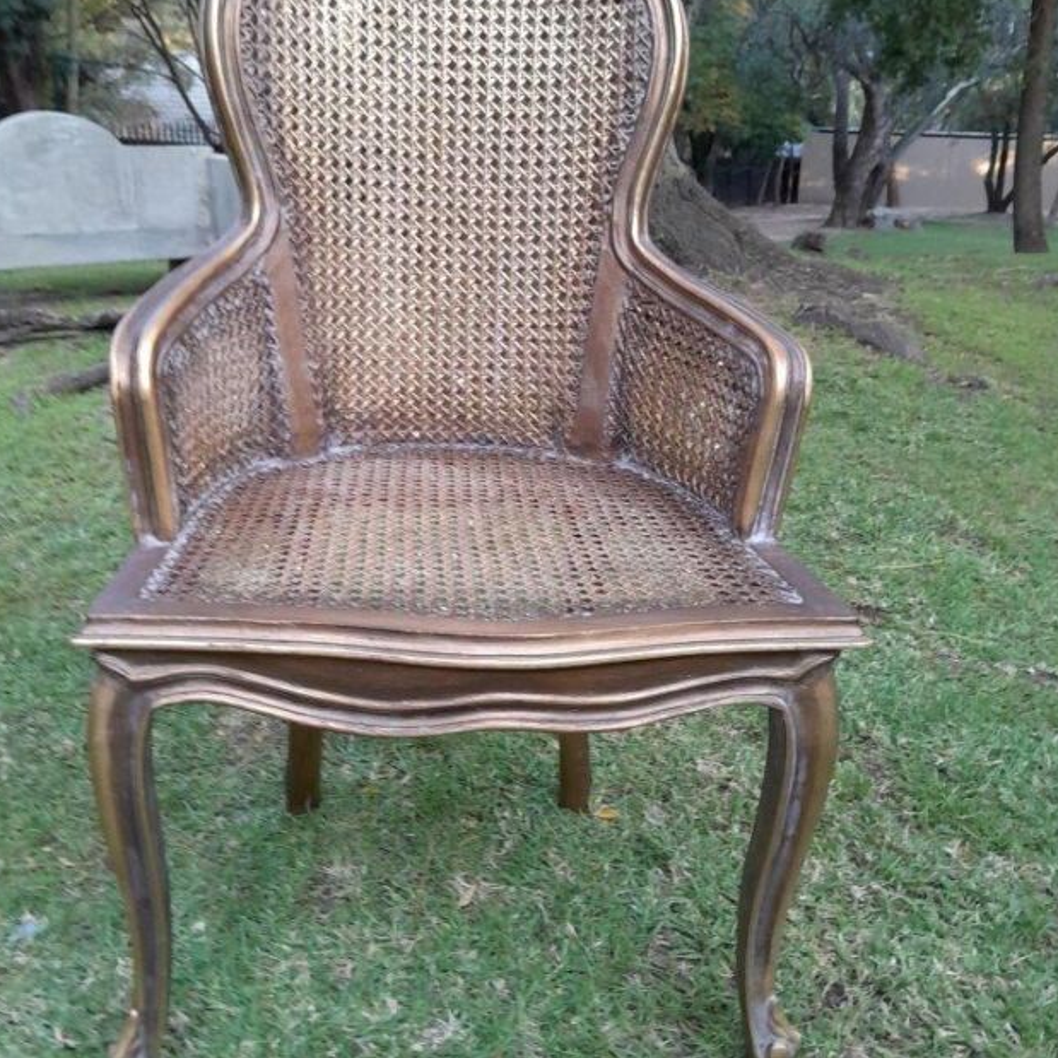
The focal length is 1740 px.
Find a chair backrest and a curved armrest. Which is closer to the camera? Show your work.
Chair backrest: at (441, 139), depth ≈ 182.7 cm
Curved armrest: at (197, 385), depth ≈ 151.4 cm
Depths: 151.4 < 182.7
Answer: curved armrest
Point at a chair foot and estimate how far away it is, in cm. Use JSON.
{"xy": [134, 870], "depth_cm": 139.1}
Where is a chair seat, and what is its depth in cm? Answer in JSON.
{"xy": [458, 554], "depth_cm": 144.2}
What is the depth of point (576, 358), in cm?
181.3
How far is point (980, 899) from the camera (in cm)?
173.9
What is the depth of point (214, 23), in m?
1.678
